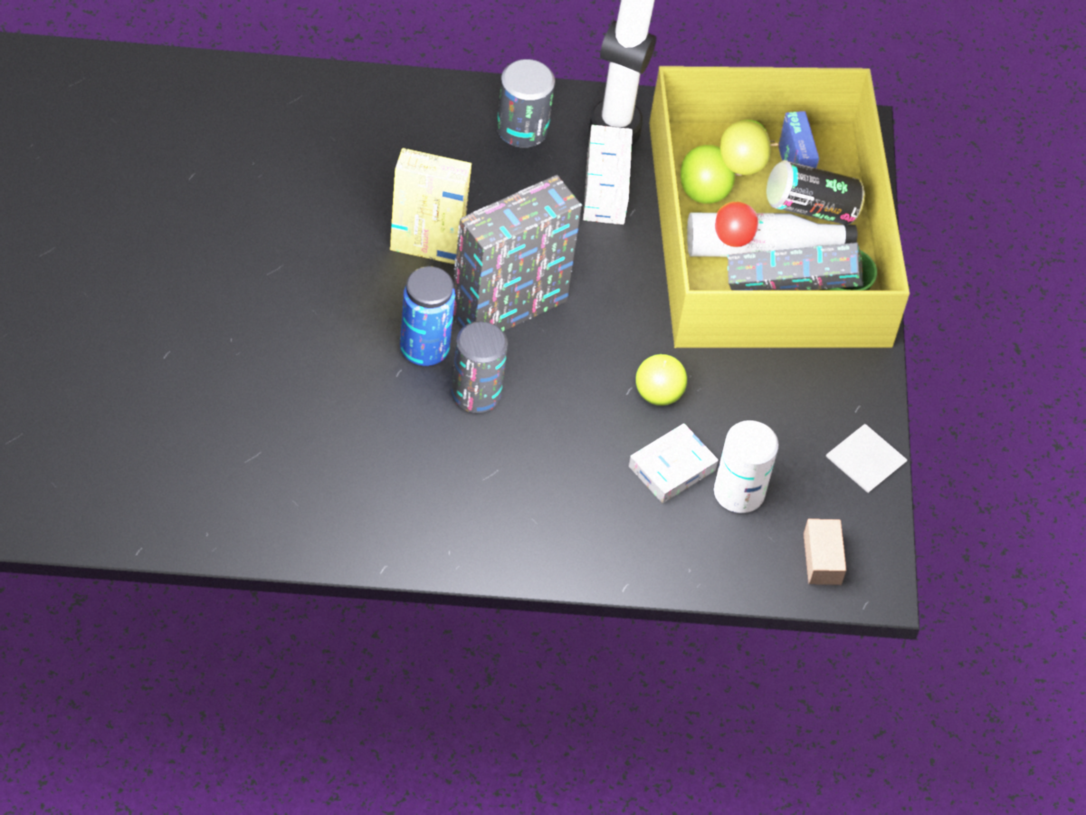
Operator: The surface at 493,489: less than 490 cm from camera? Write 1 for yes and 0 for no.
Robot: 1
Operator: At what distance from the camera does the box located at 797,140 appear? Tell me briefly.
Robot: 388 cm, roughly.
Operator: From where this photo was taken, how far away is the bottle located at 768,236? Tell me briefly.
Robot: Somewhere near 380 cm.
